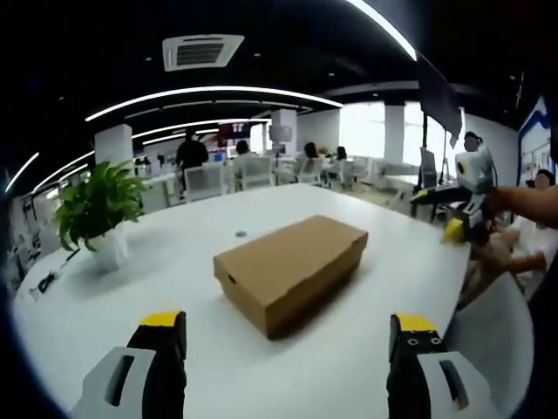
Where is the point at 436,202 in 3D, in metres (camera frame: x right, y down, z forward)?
(0.297, -0.054, 0.283)

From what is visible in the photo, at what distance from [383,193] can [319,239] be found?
431.2 centimetres

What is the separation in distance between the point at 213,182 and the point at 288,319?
6.660ft

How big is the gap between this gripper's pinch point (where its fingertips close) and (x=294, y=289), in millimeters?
131

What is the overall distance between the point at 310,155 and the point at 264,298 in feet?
9.27

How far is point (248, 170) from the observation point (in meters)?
2.51

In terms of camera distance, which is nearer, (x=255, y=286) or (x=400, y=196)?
(x=255, y=286)

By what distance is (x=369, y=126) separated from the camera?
13.712ft

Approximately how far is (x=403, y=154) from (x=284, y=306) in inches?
194.37

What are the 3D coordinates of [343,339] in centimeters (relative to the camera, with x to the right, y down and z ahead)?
(8.9, 17.9, 25.4)

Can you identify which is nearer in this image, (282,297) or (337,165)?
(282,297)

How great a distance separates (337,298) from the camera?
13.37 inches

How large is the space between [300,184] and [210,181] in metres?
1.20

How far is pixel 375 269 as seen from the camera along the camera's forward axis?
1.375ft

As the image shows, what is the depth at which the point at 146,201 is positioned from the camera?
2.35 m

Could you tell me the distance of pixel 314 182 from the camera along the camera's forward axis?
3020 mm

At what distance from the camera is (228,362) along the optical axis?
214 millimetres

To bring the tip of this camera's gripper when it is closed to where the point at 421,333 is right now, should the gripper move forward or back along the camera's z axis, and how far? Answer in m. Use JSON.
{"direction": "back", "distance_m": 0.057}

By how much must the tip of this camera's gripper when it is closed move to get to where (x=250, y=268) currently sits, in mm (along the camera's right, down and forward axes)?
(-59, 12, 163)

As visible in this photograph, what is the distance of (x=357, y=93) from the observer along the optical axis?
3824 millimetres

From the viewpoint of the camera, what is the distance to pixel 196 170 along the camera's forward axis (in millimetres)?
1795

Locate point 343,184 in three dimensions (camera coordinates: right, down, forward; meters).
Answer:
(1.327, -1.105, 4.316)

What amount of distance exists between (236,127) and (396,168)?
3.77 meters

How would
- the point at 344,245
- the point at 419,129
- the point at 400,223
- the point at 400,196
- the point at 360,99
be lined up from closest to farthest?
the point at 344,245 → the point at 400,223 → the point at 400,196 → the point at 419,129 → the point at 360,99

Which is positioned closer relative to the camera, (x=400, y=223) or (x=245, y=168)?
(x=400, y=223)

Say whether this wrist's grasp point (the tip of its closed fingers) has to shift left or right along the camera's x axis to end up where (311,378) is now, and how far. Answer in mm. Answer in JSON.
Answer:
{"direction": "right", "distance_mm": 34}

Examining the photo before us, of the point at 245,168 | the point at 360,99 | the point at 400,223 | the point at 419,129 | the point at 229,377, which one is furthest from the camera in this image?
the point at 360,99
